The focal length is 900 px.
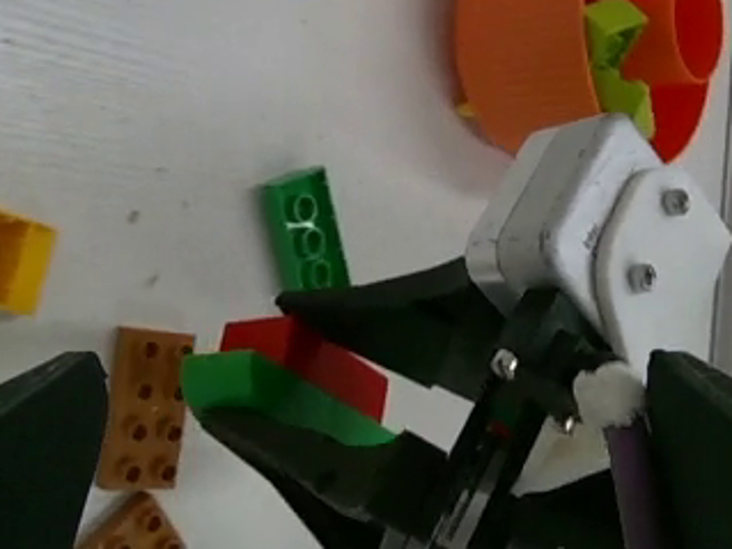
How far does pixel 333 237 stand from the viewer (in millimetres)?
421

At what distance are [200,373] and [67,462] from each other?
6.20 inches

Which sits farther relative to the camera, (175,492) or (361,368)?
(175,492)

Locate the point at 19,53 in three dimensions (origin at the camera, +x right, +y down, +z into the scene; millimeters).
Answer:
(-123, -78, 323)

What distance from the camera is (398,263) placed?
471 mm

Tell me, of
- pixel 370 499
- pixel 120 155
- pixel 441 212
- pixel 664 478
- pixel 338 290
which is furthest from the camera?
pixel 441 212

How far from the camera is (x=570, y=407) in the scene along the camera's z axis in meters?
0.177

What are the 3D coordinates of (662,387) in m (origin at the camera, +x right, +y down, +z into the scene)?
(0.046, 0.017, 0.138)

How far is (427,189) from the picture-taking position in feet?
1.594

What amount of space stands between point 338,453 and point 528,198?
99 millimetres

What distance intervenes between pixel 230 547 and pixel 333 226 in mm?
152

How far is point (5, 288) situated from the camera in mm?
303

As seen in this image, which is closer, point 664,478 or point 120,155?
point 664,478

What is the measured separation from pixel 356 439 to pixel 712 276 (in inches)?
6.80

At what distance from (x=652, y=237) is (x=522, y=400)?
0.056 metres

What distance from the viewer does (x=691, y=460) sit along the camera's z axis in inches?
4.83

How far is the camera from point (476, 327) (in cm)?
26.0

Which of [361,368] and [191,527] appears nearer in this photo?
[361,368]

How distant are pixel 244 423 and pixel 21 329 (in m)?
0.104

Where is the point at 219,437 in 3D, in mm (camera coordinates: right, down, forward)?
(-47, 52, 290)

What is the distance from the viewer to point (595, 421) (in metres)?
0.157

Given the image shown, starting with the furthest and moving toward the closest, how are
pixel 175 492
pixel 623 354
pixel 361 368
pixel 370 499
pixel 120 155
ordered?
pixel 175 492, pixel 120 155, pixel 361 368, pixel 370 499, pixel 623 354

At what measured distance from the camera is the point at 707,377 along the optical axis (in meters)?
0.123
